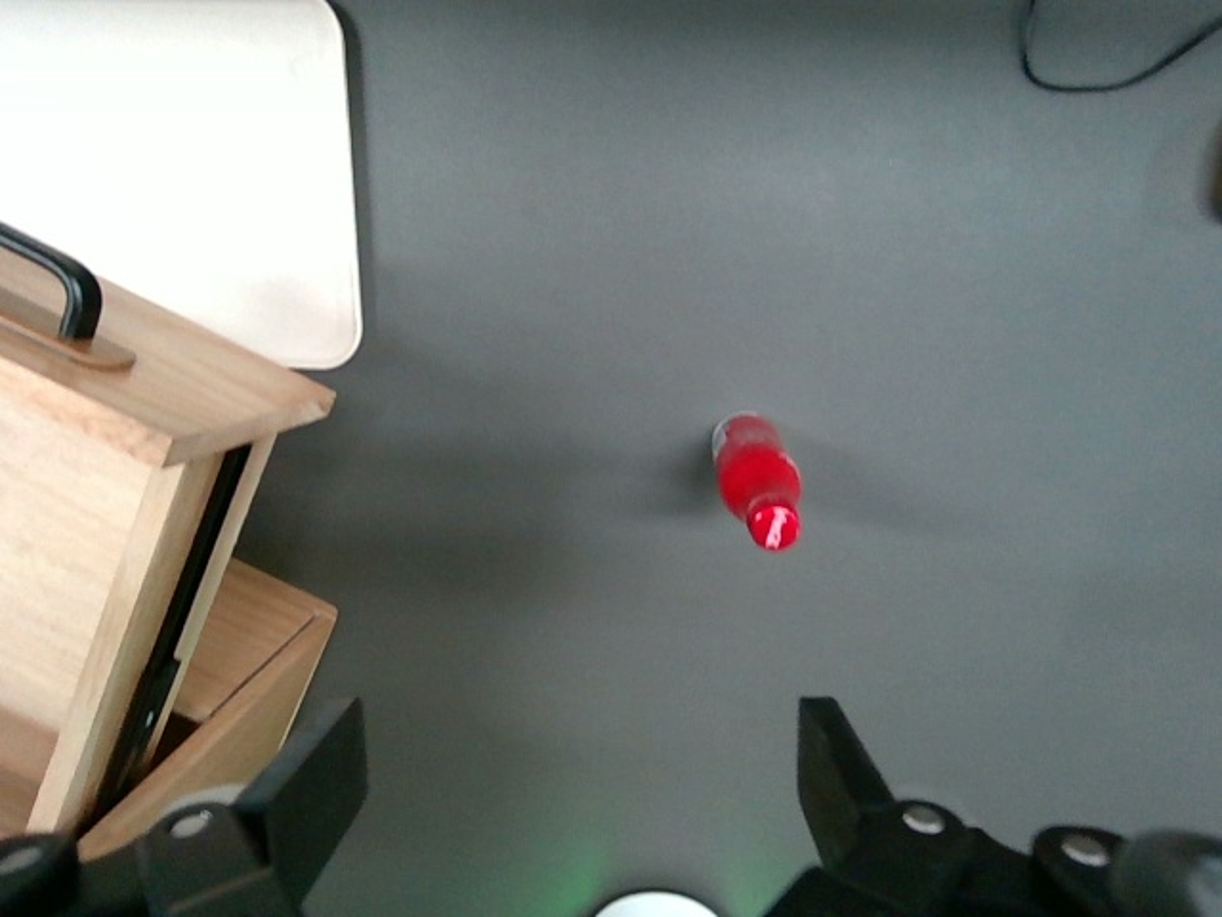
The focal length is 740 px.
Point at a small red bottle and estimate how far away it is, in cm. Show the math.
Location: (757, 472)
Opposite edges: (724, 501), (792, 463)
Size in pixels = √((792 − 724)² + (501 − 463)²) = 78 px
Physical size ≈ 4.9 cm
Distance = focal length × physical size / size in pixels = 740 × 4.9 / 78 = 46.5 cm
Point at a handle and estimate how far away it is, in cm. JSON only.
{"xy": [83, 287], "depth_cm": 31.7}
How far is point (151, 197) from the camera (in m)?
0.559
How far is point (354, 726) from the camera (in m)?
0.141
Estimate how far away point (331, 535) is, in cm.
63.0
